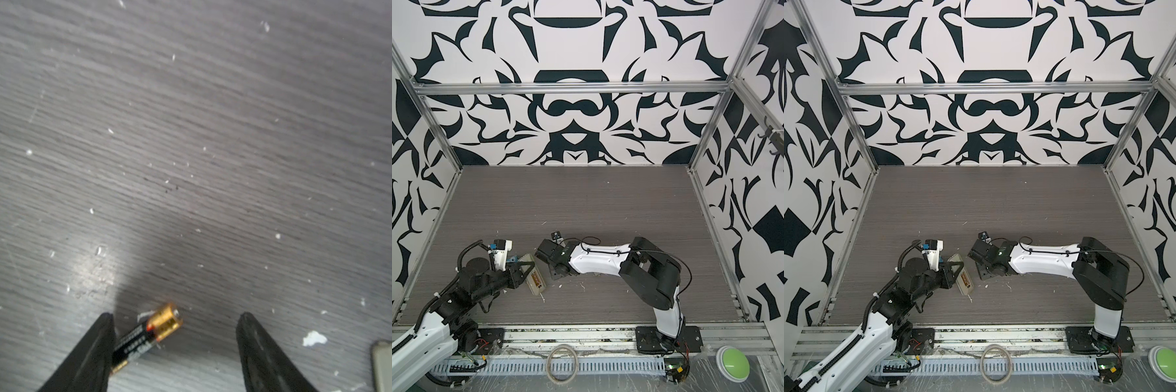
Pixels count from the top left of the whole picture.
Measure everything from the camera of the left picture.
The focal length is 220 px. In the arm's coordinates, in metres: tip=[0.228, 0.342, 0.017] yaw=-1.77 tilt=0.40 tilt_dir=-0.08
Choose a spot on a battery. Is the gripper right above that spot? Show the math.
Battery: pixel (146, 336)
Going straight down, the gripper lands at: (174, 323)
Offset right in the picture ≈ -0.012 m
Offset up in the picture ≈ -0.005 m
Picture right, in the arm's axes = (cos(yaw), sin(yaw)) = (cos(-1.77), sin(-1.77)) = (-0.198, -0.980)
Picture up, in the arm's axes = (-sin(yaw), cos(yaw)) = (0.980, -0.198)
Move = offset right · picture right + offset up · picture up = -0.012 · (-0.198, -0.980) + (-0.005) · (0.980, -0.198) = (-0.003, 0.013) m
Target = tip + move = (0.228, 0.342) + (-0.003, 0.013) = (0.225, 0.355) m
Length of the move = √((-0.003)² + 0.013²) = 0.013 m
Lined up (within 0.02 m)? 0.013 < 0.02, so yes
